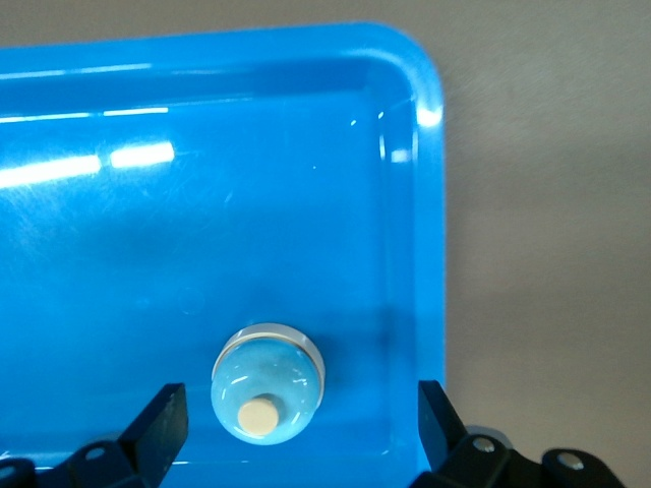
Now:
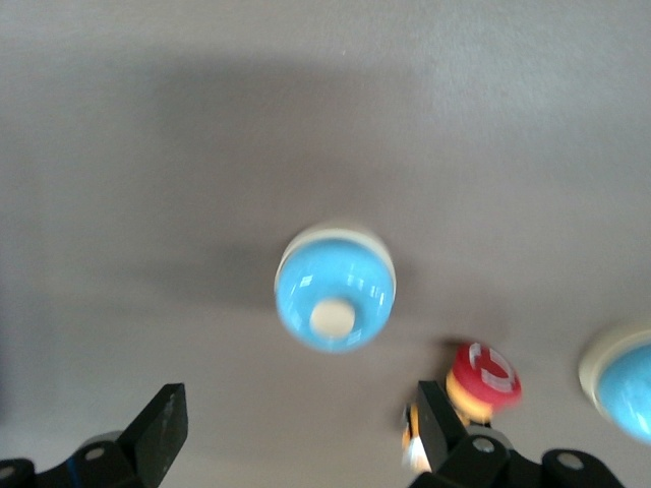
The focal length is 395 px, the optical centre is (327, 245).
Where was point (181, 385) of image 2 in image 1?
on the gripper
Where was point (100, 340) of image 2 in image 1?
[588, 253]
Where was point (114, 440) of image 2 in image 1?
on the gripper
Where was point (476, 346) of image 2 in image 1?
out of view
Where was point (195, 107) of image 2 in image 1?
out of view
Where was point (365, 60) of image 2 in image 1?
out of view
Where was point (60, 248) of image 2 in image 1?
[555, 149]
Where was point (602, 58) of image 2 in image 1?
out of view
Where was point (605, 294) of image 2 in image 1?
out of view
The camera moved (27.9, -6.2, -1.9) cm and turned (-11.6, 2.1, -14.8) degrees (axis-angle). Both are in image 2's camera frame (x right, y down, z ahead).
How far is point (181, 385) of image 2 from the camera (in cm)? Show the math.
In image 1: it moves with the camera, so can't triangulate
Estimated depth ≈ 14.6 cm
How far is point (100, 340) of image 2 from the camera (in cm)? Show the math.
In image 1: (588, 253)
Lens distortion: small
Without the rotation = (588, 253) rotated by (11.6, -2.1, 14.8) degrees = (567, 238)
Parallax in x = 567 - 100 = 467 px
Pixels from centre = 567 - 327 = 240 px
Depth = (focal length * move right - pixels from centre * move ahead) / parallax = (395 * 27.9 - 240 * (-1.9)) / 467 = (11020.5 - (-456)) / 467 = 11476.5 / 467 = 24.6 cm
